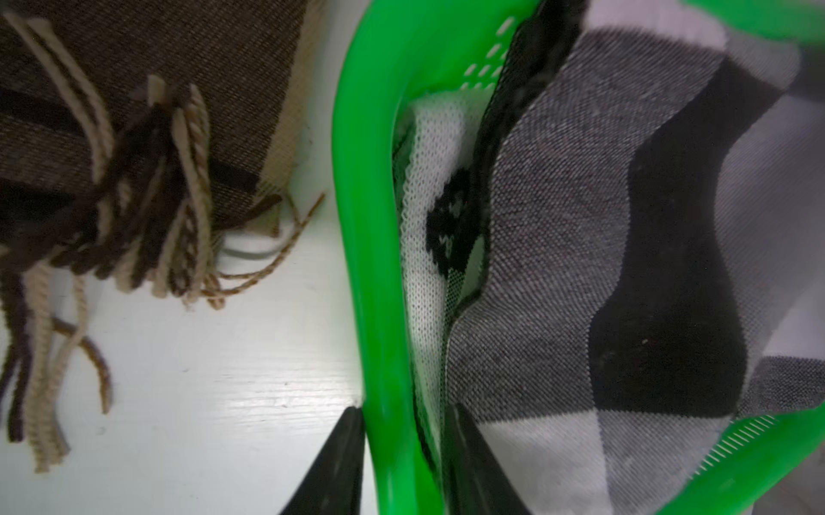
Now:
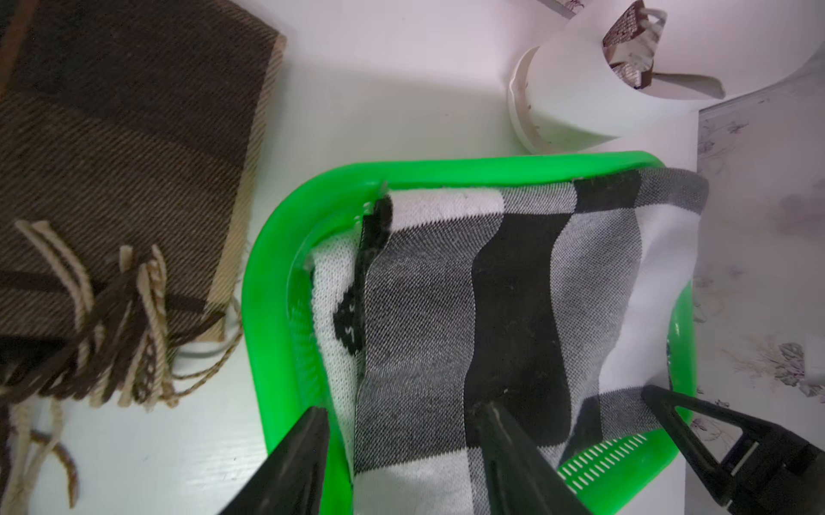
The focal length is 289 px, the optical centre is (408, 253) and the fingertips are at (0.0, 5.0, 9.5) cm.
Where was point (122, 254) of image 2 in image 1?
[151, 85]
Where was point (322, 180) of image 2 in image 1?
out of view
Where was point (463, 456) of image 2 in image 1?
[592, 420]
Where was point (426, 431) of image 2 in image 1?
[540, 383]
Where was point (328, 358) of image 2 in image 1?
[411, 276]
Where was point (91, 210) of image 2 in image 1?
[109, 22]
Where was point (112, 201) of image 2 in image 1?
[138, 13]
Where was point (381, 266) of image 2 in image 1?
[527, 131]
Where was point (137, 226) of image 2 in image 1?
[171, 58]
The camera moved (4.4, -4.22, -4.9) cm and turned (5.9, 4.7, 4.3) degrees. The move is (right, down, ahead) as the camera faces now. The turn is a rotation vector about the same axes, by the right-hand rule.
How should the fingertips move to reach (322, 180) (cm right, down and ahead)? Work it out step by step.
In image 1: out of view, so can't triangulate
Depth ≈ 14.9 cm
Right of the camera ≈ -4.4 cm
Down from the camera ≈ -3.6 cm
Offset = (right, down, depth) − fingertips = (-4.4, -3.6, 14.9) − (0.0, 5.0, 9.5) = (-4.4, -8.6, 5.4) cm
Between the fingers? no
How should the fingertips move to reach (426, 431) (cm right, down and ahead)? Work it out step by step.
In image 1: (540, 383)
Lens distortion: small
Corrected for the turn = (540, 383) rotated by (-5.9, -4.7, -4.3) degrees = (529, 405)
Shift in x = 529 − 426 = 103 px
Pixels from centre = 529 − 408 = 121 px
Depth = (focal length × move right − pixels from centre × move ahead) ÷ shift = (289 × 4.4 − 121 × (-4.9)) ÷ 103 = (1271.6 − (-592.9)) ÷ 103 = 1864.5 ÷ 103 = 18.1 cm
Right of the camera ≈ 1.1 cm
Down from the camera ≈ 10.5 cm
Offset = (right, down, depth) − fingertips = (1.1, 10.5, 18.1) − (0.0, 5.0, 9.5) = (1.1, 5.5, 8.6) cm
Between the fingers? no
